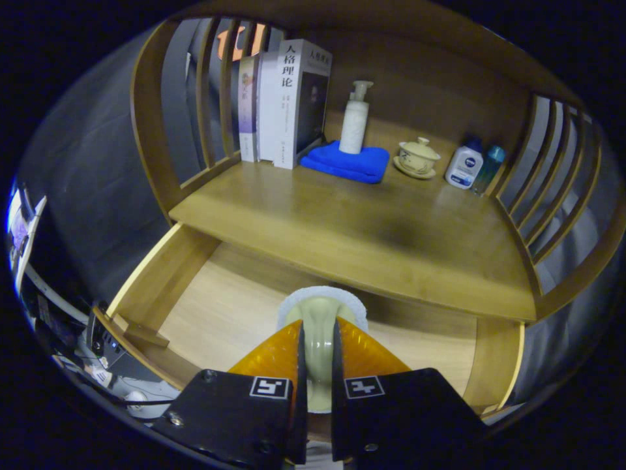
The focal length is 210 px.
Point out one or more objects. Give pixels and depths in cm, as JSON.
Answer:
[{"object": "folded blue cloth", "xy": [349, 164], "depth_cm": 32.0}, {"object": "teal bottle", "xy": [490, 166], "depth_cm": 29.3}, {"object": "blue cap", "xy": [474, 145], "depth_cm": 28.1}, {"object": "lidded teacup", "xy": [418, 155], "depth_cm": 31.4}, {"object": "table", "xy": [355, 228], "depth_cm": 23.4}, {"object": "open drawer", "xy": [160, 287], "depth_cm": 22.4}]

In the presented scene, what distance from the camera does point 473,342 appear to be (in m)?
0.22

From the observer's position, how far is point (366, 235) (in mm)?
227

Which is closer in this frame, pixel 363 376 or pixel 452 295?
pixel 363 376

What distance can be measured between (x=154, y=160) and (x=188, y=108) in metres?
0.87

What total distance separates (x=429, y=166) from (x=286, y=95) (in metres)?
0.28

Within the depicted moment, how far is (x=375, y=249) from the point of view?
21.3 centimetres

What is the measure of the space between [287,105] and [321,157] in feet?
0.39

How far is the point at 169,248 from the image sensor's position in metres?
0.23

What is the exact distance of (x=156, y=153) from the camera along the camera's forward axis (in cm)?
17.6

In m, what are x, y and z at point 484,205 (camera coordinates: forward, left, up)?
(0.315, -0.345, 0.072)

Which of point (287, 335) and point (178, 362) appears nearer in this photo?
point (287, 335)

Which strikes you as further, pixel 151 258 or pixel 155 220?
pixel 155 220

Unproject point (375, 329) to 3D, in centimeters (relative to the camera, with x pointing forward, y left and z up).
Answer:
(25.4, -8.5, -14.9)

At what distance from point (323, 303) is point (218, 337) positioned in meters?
0.18

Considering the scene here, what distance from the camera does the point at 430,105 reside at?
0.935ft

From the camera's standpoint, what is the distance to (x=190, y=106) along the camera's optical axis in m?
0.66

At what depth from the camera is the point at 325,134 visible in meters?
0.42
